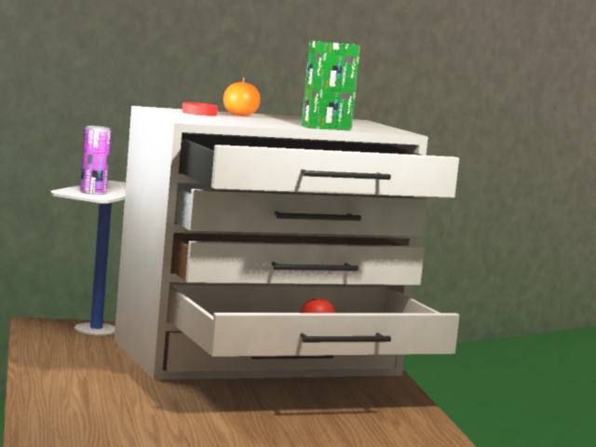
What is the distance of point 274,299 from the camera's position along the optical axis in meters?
2.778

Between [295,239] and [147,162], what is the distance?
387mm

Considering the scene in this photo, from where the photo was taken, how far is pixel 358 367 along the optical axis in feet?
9.227

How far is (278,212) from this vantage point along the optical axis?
2590 mm

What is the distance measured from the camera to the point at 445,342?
2.608 metres

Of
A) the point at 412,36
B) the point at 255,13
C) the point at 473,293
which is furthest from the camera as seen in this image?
the point at 473,293

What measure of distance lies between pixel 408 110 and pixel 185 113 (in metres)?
3.856

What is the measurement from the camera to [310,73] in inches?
107.34

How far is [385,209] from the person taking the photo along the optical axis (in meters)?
2.705

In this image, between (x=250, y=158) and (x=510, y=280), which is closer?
(x=250, y=158)

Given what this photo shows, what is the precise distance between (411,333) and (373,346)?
0.249 ft

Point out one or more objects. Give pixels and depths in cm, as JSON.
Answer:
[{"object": "box", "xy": [331, 86], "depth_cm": 273.1}, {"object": "can", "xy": [95, 160], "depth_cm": 283.8}]

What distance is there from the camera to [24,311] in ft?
17.837

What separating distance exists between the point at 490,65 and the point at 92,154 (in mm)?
4298

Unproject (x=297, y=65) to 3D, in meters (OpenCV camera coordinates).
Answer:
(-0.002, -0.675, 6.092)

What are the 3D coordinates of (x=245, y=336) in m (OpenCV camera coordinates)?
(-0.091, 0.195, 2.454)

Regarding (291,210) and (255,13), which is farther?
(255,13)

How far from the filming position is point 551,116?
7.238 meters
